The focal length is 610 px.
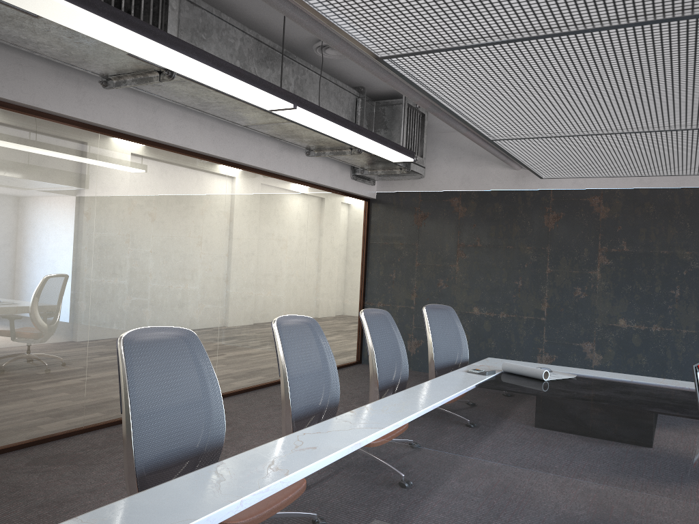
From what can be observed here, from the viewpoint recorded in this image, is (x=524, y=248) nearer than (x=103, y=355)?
No

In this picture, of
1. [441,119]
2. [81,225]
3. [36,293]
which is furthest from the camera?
[441,119]

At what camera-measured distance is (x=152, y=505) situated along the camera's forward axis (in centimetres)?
169

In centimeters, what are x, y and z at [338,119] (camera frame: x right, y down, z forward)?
(-8, -104, 444)

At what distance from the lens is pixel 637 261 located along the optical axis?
720cm

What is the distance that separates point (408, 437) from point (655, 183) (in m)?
5.94

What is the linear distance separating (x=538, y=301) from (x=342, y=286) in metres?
2.61

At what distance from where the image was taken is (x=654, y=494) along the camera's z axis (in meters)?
1.99

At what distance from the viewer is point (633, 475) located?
218 cm

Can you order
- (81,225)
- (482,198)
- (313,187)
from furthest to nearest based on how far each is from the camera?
(482,198)
(313,187)
(81,225)

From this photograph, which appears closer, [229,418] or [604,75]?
[604,75]

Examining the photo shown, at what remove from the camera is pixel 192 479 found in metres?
1.90

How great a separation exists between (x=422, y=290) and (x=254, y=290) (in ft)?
9.06

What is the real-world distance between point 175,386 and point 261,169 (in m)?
4.57

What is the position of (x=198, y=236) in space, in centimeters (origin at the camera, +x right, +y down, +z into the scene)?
(-147, -25, 587)

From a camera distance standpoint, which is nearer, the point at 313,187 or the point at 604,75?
the point at 604,75

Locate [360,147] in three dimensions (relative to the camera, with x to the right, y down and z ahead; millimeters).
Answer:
(90, -973, 5123)

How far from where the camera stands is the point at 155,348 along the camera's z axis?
230 cm

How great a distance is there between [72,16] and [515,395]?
2.96 meters

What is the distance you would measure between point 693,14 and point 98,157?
4265mm

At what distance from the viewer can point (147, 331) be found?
2.35 metres

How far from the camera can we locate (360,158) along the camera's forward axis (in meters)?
6.96

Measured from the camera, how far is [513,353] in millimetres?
7871
